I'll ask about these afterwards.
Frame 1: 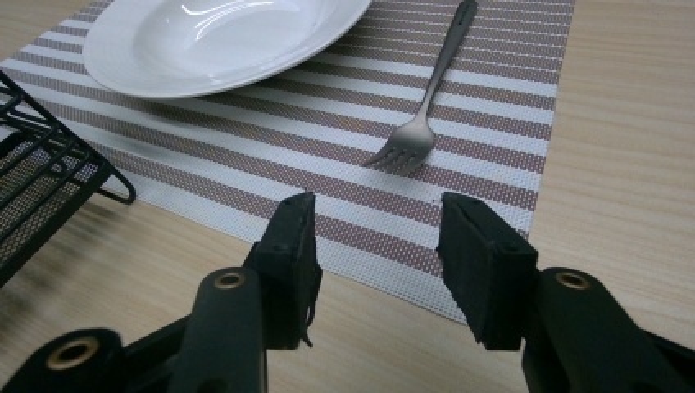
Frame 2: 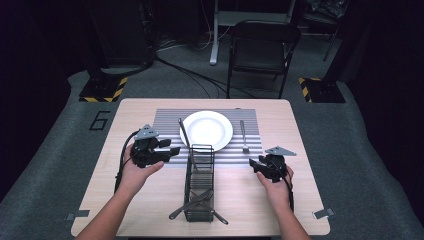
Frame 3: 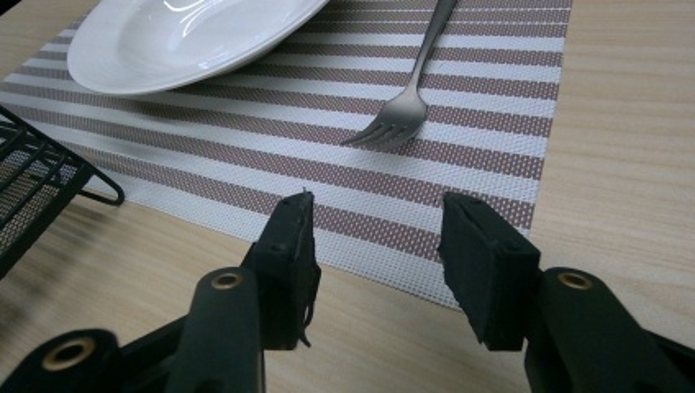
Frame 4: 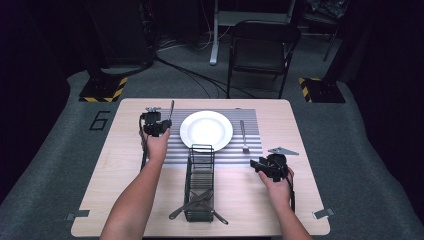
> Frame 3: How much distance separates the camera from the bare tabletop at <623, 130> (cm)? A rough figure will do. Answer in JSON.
{"answer_cm": 14}
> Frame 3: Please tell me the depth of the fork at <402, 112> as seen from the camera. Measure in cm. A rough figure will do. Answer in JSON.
{"answer_cm": 18}
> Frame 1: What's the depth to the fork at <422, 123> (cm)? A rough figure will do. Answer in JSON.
{"answer_cm": 20}
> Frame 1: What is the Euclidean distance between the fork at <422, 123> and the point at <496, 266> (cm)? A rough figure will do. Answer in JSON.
{"answer_cm": 14}
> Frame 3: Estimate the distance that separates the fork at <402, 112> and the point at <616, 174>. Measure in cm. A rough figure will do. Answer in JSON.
{"answer_cm": 9}
